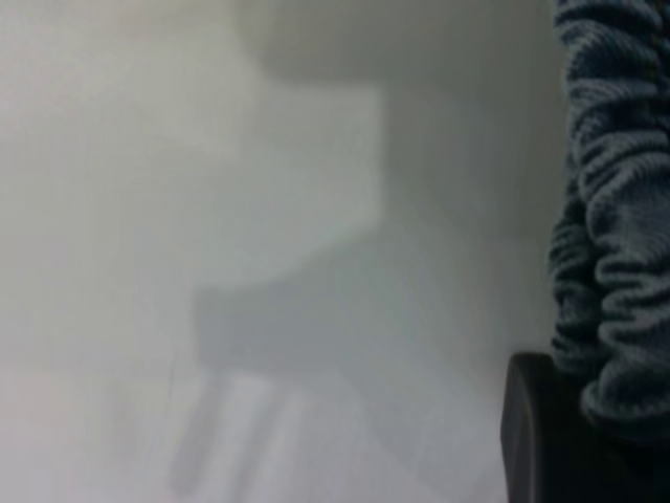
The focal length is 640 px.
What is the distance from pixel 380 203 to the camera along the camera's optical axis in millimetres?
162

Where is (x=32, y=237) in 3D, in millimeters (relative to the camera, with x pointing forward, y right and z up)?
(168, -80, 6)

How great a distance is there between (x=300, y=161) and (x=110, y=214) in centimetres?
5.1

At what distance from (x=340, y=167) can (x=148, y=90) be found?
5.0 cm

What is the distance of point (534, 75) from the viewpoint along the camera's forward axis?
0.152 m

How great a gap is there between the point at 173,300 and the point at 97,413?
1.63 inches

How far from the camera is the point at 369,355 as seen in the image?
0.174m

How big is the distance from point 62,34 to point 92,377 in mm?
90

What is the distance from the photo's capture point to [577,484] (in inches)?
3.28

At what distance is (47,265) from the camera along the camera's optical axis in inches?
6.72

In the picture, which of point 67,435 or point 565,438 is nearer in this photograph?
point 565,438

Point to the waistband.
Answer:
[617, 209]

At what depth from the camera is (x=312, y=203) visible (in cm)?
16.3

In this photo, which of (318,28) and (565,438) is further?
(318,28)

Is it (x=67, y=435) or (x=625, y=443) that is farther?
(x=67, y=435)

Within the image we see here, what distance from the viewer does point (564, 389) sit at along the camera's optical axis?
111 mm

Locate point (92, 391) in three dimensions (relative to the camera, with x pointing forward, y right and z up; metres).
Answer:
(0.181, -0.070, -0.037)

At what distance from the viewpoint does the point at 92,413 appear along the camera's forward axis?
0.598 feet
